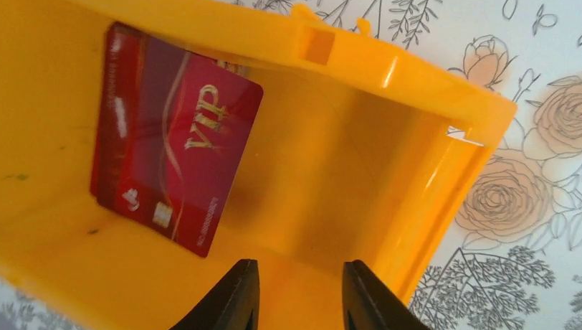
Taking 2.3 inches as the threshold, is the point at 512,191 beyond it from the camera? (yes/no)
yes
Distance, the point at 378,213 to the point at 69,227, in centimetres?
14.4 centimetres
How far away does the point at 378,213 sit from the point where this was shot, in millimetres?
148 millimetres
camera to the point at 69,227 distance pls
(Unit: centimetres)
14.3 centimetres
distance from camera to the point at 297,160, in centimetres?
15.4 centimetres
